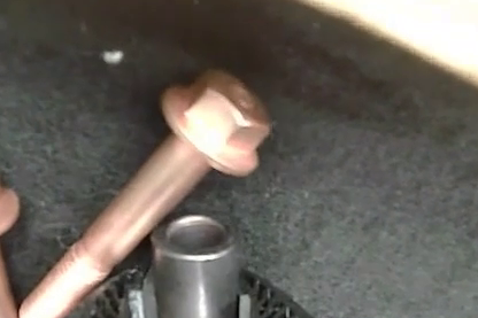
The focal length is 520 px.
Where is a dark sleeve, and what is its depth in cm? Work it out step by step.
Location: (194, 301)
Edge pixels: (157, 300), (237, 300)
Apparent size = 237 - 157 = 80 px
Physical size ≈ 1.8 cm
Depth = focal length * physical size / apparent size = 520 * 1.8 / 80 = 11.7 cm
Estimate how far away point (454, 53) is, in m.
0.107
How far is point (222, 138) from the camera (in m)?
0.108
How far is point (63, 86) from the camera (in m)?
0.113
